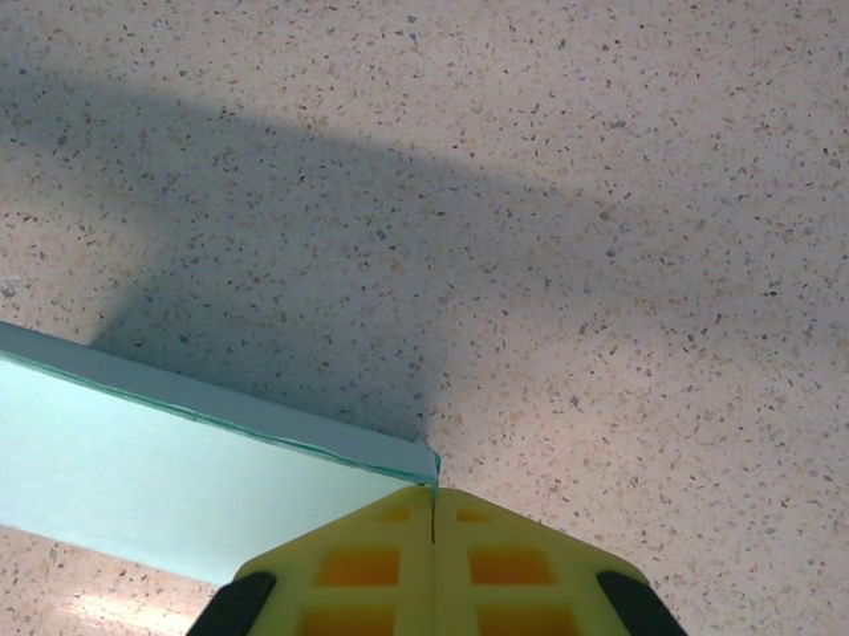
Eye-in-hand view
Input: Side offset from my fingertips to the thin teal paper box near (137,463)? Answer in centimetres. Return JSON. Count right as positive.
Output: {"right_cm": -7.2}
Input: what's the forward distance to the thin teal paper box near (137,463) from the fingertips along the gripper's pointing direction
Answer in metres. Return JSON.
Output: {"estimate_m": 0.029}
